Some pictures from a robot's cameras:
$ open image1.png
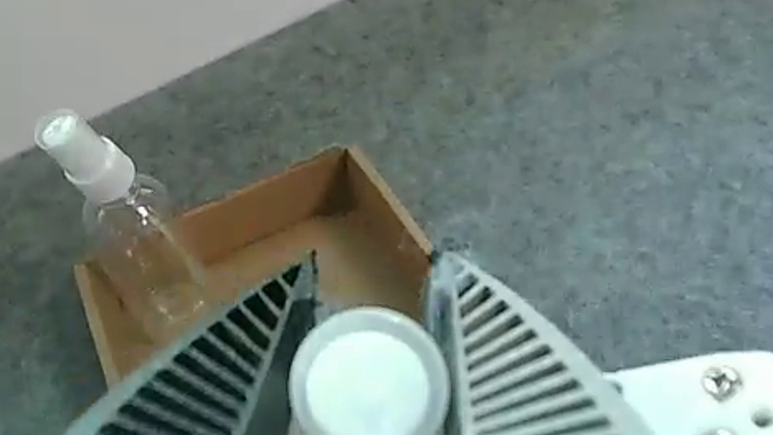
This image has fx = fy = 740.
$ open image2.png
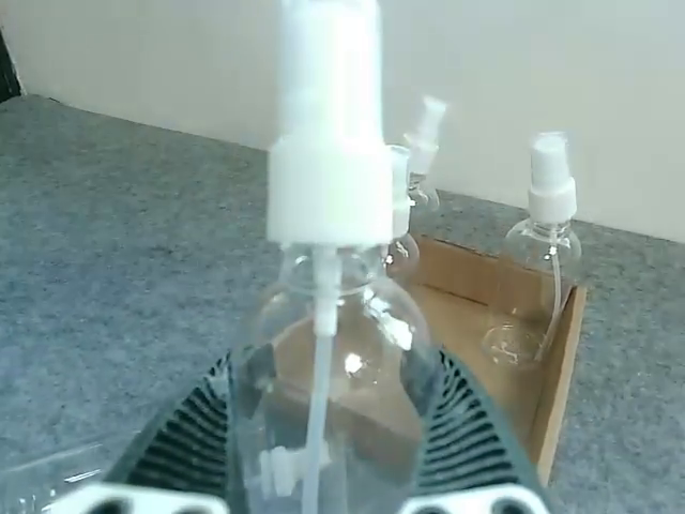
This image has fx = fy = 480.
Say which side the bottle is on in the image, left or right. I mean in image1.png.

left

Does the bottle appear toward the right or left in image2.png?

right

